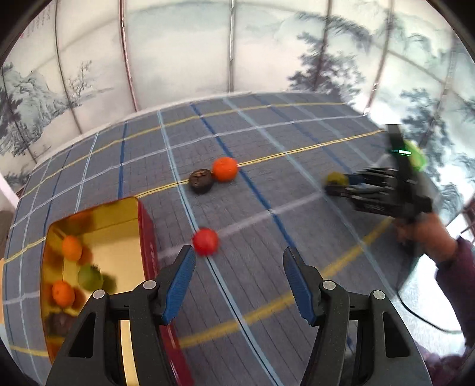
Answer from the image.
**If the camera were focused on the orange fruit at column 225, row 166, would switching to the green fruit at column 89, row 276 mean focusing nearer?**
yes

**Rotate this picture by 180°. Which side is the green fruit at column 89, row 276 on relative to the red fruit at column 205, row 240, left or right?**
right

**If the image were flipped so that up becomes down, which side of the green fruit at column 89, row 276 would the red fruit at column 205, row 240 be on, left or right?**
right

